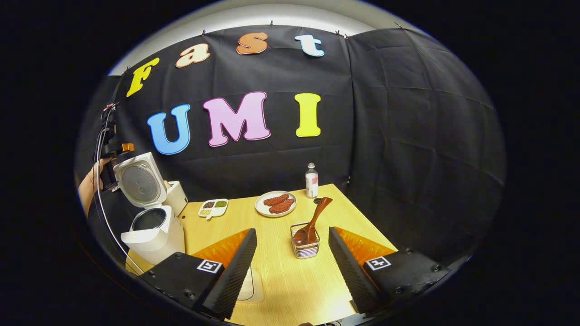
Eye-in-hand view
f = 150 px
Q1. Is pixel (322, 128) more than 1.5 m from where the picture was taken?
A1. no

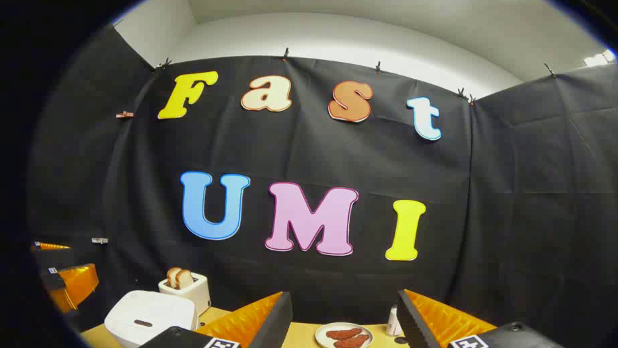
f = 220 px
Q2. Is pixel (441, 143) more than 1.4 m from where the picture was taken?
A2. no

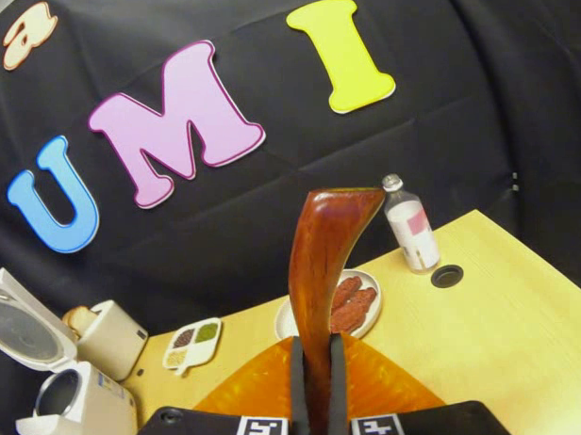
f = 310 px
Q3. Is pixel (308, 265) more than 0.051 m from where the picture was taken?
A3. yes

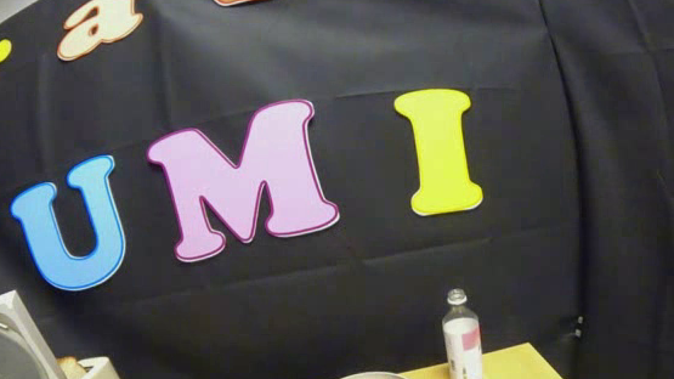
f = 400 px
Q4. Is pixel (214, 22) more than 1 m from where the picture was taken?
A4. no

